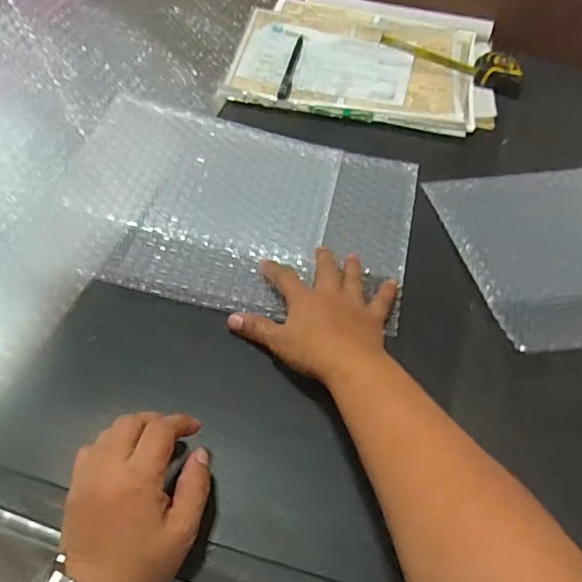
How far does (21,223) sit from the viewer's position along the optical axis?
47.9 cm

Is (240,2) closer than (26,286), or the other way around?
(26,286)

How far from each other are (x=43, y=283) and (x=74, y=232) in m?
0.058

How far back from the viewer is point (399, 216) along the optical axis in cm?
55.2

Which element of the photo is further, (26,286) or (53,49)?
(53,49)

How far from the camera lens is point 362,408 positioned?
0.349 metres

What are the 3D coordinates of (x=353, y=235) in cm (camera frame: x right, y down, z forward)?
(6.2, -5.4, 53.2)

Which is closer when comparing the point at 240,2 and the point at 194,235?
the point at 194,235

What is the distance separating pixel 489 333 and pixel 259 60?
0.484 metres

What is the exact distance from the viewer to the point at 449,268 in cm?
50.6

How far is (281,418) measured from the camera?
0.416 metres

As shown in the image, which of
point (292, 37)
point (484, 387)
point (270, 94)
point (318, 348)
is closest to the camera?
point (318, 348)

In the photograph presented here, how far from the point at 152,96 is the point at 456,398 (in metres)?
0.462

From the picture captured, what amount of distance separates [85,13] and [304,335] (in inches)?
19.51

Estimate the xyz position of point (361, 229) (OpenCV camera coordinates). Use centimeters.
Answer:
(7.0, -6.1, 53.8)

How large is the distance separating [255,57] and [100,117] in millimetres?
256

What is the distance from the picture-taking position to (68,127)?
552mm

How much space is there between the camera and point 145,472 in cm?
32.1

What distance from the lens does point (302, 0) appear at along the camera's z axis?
824mm

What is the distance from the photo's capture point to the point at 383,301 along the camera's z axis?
1.549 ft

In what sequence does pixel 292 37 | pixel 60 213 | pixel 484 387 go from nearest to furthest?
pixel 484 387 → pixel 60 213 → pixel 292 37

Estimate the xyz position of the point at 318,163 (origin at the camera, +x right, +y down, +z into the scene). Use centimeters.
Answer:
(2.9, -13.6, 58.3)

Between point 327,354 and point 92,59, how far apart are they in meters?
0.458
